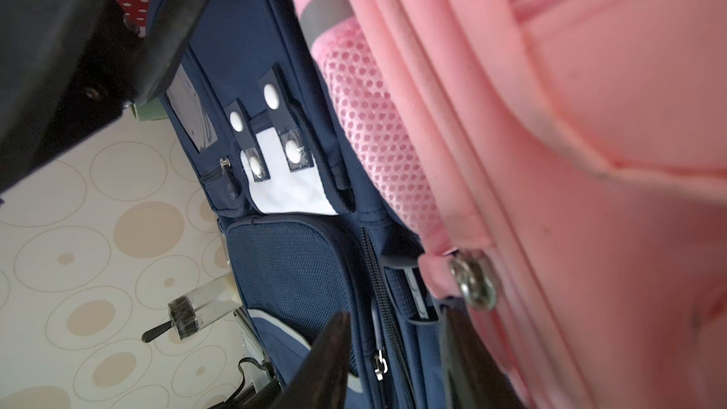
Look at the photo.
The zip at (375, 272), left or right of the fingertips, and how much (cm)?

1.2 cm to the left

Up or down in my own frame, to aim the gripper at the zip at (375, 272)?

down

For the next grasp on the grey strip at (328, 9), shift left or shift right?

left

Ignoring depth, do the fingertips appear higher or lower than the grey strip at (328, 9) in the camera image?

lower

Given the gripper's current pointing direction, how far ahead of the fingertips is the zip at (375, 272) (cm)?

5.0 cm

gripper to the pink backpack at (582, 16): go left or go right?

right

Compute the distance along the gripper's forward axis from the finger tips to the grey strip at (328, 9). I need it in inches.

0.9 in

